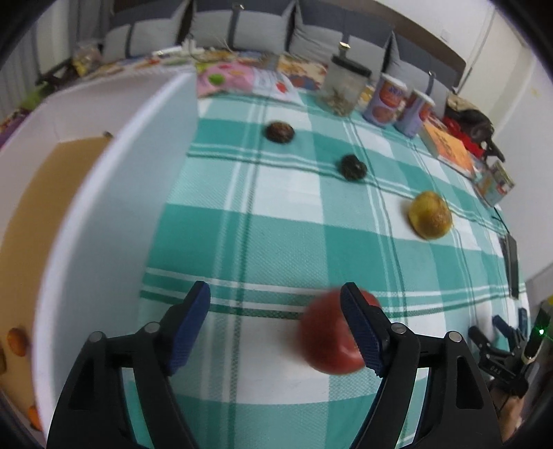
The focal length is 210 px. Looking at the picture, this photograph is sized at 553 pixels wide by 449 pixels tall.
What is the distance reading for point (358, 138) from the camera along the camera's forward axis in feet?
1.122

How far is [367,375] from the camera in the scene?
0.146 metres

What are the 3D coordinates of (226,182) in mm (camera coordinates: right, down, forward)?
(-53, -51, 231)

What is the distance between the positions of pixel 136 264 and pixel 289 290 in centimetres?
13.3

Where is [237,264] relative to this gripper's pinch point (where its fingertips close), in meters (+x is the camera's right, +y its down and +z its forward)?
(-0.031, -0.003, 0.054)

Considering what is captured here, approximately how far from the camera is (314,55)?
2.766ft

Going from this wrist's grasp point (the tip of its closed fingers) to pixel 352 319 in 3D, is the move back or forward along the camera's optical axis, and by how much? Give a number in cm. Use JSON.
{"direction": "back", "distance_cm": 3.8}

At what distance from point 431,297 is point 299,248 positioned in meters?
0.181

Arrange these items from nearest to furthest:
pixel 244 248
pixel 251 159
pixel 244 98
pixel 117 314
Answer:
pixel 117 314 < pixel 244 248 < pixel 251 159 < pixel 244 98

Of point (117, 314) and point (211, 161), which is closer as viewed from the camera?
point (117, 314)

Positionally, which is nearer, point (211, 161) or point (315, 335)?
point (315, 335)

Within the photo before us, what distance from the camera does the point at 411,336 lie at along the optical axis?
0.207ft

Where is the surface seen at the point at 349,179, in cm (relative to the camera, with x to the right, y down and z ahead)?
(10.2, -6.6, 27.1)

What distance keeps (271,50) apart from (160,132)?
3.574 ft

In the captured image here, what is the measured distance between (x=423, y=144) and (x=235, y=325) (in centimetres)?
57.9

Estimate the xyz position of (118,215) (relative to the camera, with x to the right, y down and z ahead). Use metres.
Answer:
(-0.103, -0.009, 0.114)

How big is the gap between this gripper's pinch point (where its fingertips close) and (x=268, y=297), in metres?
0.050

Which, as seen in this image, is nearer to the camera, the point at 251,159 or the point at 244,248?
the point at 244,248

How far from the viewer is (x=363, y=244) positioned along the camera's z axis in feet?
0.723

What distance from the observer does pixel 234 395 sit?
0.126m

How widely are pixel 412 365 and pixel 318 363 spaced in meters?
0.085

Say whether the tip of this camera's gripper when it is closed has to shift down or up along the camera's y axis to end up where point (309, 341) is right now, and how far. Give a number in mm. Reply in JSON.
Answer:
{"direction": "down", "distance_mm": 40}

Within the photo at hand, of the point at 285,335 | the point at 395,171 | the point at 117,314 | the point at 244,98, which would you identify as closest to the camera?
the point at 117,314

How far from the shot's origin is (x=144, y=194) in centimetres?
15.0

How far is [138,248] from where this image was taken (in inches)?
5.90

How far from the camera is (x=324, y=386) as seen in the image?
0.139 m

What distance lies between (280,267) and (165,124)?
169 millimetres
